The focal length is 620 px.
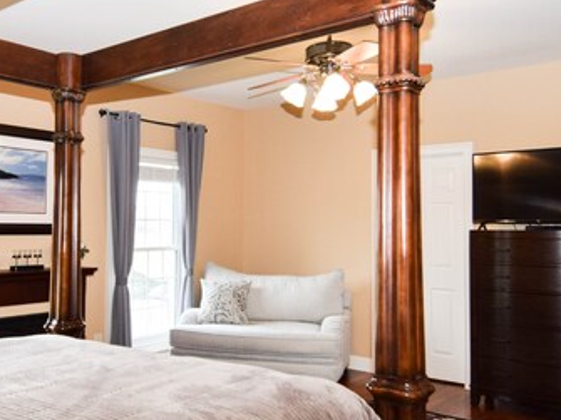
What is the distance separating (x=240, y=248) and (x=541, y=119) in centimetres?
318

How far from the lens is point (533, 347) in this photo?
4771 millimetres

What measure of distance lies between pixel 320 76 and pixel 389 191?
1.83 m

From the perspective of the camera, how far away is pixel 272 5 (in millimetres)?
2605

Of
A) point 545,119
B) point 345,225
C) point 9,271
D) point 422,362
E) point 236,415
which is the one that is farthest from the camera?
point 345,225

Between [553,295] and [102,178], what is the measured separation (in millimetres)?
3631

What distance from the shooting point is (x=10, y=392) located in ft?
6.11

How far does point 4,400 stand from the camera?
1762 millimetres

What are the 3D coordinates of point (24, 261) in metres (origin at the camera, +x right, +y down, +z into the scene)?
(-1.98, 0.40, 4.55)

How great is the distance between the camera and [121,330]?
17.0 feet

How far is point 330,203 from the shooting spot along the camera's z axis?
6.23 meters

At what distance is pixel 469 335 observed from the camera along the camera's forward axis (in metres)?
5.40

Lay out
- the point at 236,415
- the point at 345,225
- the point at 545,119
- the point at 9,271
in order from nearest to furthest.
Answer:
the point at 236,415 < the point at 9,271 < the point at 545,119 < the point at 345,225

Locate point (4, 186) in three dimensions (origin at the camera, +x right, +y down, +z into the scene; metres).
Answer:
(-2.10, -0.18, 4.46)

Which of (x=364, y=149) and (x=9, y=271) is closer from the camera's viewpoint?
(x=9, y=271)

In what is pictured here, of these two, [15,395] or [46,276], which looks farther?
[46,276]

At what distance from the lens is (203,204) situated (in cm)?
631

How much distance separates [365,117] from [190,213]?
6.26 feet

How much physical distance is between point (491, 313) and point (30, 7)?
390 cm

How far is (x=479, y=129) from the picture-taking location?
5.48 m

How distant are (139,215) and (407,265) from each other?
3.95 meters

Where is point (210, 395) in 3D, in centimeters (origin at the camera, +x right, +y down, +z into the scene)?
(-22, 58, 190)

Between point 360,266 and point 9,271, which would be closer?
point 9,271
